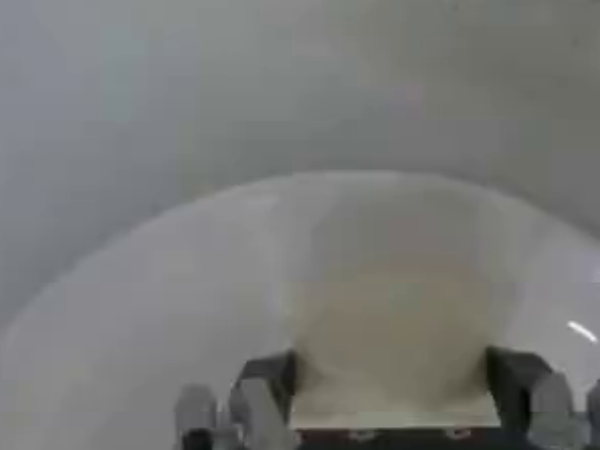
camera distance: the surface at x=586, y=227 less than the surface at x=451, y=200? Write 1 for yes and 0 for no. 0
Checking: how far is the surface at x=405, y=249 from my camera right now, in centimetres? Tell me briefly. From the viewpoint of this photo, the surface at x=405, y=249 is 22.3 centimeters away.
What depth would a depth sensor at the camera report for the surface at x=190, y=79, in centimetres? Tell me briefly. The range from the camera to the surface at x=190, y=79 is 24.3 centimeters.
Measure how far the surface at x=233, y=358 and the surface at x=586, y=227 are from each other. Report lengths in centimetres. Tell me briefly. The distance from the surface at x=233, y=358 to the surface at x=586, y=227 is 14.5 centimeters.
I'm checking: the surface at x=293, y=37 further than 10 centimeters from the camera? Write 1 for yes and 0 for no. 1
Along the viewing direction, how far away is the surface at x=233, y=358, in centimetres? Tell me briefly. Relative to the camera, the surface at x=233, y=358 sits at a depth of 23.3 centimeters.
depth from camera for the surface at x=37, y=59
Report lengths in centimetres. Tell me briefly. The z-distance from the camera to the surface at x=37, y=59 is 24.0 centimeters.
